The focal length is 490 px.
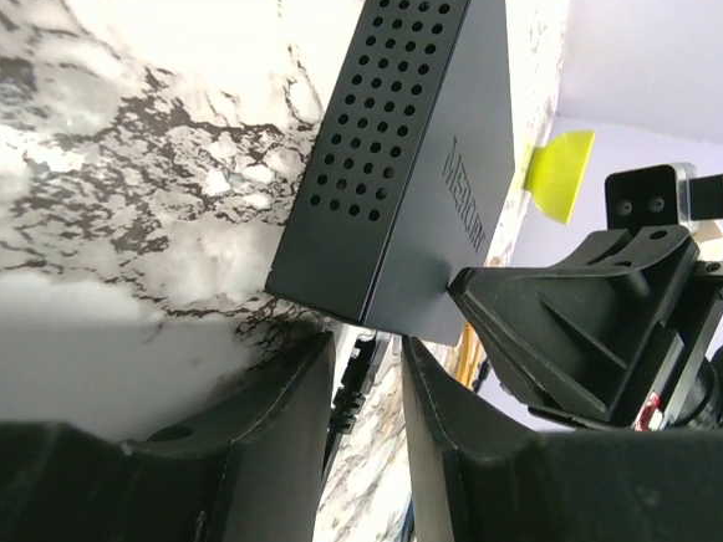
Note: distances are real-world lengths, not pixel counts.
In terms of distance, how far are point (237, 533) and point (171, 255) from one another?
1.77 inches

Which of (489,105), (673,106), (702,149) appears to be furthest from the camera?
(702,149)

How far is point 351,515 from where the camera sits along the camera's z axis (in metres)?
0.25

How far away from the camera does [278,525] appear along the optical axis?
0.09 m

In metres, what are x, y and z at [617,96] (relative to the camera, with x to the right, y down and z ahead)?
(0.326, -0.222, 0.610)

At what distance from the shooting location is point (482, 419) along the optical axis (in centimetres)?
8.0

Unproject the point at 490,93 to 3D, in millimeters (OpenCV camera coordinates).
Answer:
(40, -55, 152)

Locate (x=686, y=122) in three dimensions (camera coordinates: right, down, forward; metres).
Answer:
(0.415, -0.190, 0.608)

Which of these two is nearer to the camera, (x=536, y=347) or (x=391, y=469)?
(x=536, y=347)

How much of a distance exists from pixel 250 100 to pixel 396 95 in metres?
0.04

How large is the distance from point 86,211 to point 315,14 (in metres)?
0.06

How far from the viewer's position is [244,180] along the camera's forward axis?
96mm

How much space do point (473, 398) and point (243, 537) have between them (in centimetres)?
4.6

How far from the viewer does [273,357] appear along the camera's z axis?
126mm

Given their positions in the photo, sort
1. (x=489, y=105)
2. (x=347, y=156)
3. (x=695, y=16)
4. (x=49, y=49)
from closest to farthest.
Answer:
1. (x=49, y=49)
2. (x=347, y=156)
3. (x=489, y=105)
4. (x=695, y=16)

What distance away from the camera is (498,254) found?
533mm

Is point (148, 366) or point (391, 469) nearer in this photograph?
point (148, 366)

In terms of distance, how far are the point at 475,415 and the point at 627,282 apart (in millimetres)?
157

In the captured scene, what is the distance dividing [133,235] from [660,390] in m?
0.20

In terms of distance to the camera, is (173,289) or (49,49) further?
(173,289)

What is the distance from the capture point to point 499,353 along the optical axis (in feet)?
0.64

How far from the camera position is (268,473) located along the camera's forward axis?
85 millimetres

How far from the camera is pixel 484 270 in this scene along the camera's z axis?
0.586ft
